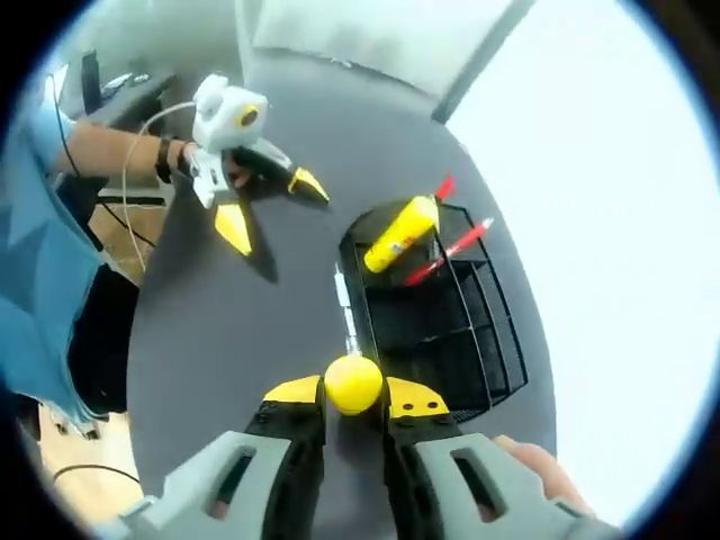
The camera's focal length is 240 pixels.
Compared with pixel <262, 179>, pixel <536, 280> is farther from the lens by 132 millimeters.
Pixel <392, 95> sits 719 millimeters from the camera.
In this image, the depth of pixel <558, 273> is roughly 378 millimeters.
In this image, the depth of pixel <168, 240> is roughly 212 millimeters.
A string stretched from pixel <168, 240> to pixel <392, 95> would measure 877 millimeters.
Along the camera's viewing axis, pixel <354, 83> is 652 millimeters out.
